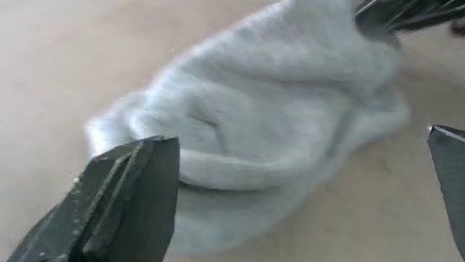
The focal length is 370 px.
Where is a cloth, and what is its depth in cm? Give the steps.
Location: (269, 104)
Edges: (201, 43), (312, 190)
Span in pixels = sqrt((312 - 201)**2 + (190 - 43)**2) = 184 px
Physical span ~ 8.1 cm
Distance from the camera = focal length * physical span / span in pixels = 370 * 8.1 / 184 = 16.3 cm
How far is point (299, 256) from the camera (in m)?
0.136
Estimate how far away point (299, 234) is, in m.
0.141
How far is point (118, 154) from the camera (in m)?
0.076
